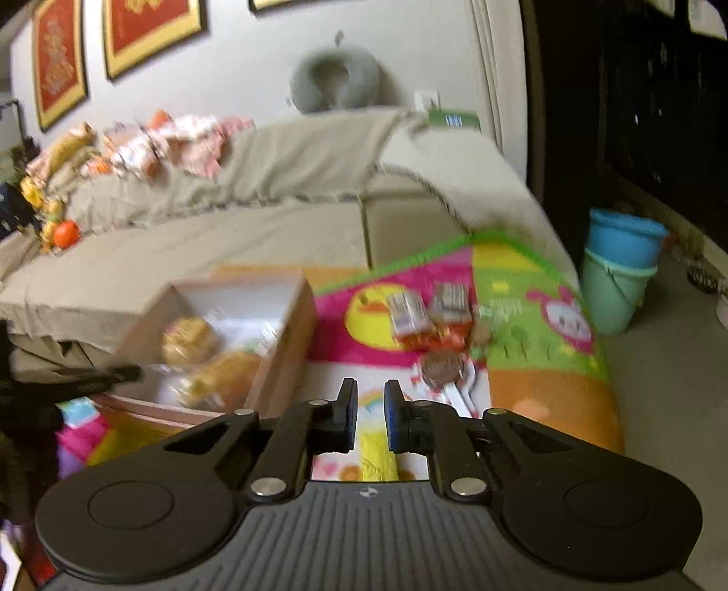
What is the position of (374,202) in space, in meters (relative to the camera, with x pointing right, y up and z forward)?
(0.007, 0.148, 0.457)

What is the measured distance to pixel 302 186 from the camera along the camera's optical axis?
41.46 inches

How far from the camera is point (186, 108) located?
3.752 feet

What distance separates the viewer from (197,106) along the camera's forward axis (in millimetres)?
1136

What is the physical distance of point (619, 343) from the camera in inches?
40.01

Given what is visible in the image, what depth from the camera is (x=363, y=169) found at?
993 millimetres

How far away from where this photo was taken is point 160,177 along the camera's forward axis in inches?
43.68

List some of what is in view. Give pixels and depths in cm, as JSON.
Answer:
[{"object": "round wrapped snack", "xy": [444, 368], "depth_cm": 30.5}, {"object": "yellow packet", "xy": [380, 459], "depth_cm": 24.0}, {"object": "box", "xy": [291, 337], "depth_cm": 31.8}]

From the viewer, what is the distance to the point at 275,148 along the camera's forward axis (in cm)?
101.3

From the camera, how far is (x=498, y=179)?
17.17 inches

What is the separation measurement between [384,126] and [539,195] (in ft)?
1.663

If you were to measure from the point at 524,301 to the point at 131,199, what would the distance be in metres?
1.554

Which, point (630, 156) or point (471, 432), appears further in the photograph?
point (630, 156)

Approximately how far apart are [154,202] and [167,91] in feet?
1.779

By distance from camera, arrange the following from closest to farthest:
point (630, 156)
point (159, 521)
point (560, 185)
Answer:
point (159, 521)
point (560, 185)
point (630, 156)

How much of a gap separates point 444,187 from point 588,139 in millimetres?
613

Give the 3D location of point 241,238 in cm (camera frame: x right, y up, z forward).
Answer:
(-32.9, 18.0, 82.2)

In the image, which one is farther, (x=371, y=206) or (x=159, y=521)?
(x=371, y=206)
